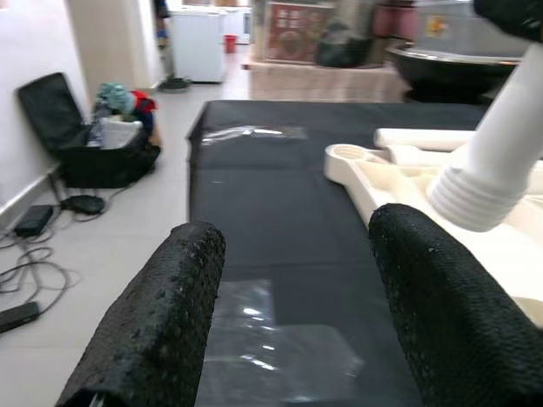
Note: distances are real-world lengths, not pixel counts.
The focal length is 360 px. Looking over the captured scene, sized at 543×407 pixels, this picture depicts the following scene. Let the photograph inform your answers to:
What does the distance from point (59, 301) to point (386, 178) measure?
3.610ft

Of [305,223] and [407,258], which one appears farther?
[305,223]

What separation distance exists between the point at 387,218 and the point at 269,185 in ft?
1.10

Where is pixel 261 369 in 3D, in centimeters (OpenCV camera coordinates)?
(-0.6, 10.4, 22.2)

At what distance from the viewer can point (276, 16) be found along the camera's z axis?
1100 mm

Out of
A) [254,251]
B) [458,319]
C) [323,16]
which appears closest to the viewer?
[458,319]

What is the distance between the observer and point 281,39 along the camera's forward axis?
1137 mm

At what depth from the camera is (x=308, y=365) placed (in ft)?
0.74

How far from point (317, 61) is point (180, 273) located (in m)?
1.20

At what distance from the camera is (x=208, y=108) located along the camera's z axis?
0.70 meters

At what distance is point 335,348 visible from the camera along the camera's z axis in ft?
0.78

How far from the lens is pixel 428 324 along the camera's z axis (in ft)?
0.23

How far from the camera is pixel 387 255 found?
90 mm

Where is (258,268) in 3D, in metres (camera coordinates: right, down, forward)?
(-0.011, 0.055, 0.303)

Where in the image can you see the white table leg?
[508, 148]

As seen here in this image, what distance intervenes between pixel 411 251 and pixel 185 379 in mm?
53

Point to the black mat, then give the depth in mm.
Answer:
(271,193), 410 mm

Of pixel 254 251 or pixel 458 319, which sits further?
pixel 254 251

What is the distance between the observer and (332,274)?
0.30 metres
